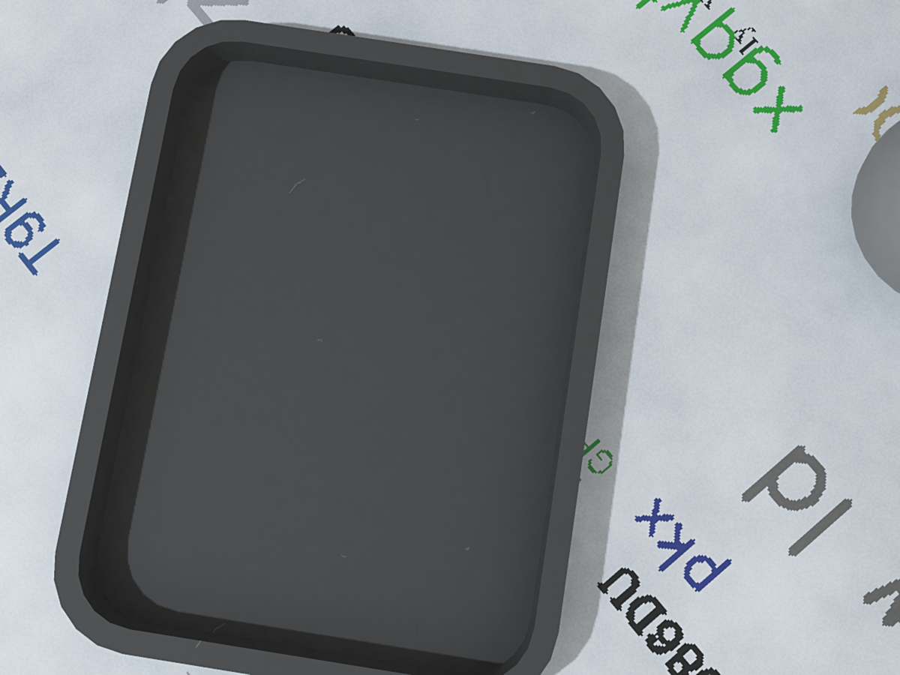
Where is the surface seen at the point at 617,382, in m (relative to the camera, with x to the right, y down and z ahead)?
(0.056, 0.015, 0.334)

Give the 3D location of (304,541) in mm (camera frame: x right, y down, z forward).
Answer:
(-47, 67, 324)

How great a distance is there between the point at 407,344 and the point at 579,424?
0.06 metres

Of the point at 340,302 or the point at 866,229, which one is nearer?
the point at 866,229

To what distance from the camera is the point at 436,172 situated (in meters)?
0.34

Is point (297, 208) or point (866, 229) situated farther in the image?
point (297, 208)

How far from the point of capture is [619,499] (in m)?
0.33

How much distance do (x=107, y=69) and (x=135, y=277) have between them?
0.270ft

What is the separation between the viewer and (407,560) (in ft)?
1.06

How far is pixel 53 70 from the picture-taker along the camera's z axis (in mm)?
349

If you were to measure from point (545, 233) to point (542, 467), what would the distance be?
7.9cm

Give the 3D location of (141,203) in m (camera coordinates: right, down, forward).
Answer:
(-0.100, -0.043, 0.323)

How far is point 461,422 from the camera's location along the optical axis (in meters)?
0.33

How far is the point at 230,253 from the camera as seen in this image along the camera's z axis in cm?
33.7

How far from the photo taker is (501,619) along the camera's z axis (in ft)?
1.05

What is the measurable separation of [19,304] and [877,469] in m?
0.29

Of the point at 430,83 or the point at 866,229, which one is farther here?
the point at 430,83

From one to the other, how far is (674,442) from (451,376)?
0.255 ft

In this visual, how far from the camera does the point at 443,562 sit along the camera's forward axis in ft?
1.06

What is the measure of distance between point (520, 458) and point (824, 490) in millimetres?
101

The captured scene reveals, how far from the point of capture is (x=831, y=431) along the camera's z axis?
0.33 m
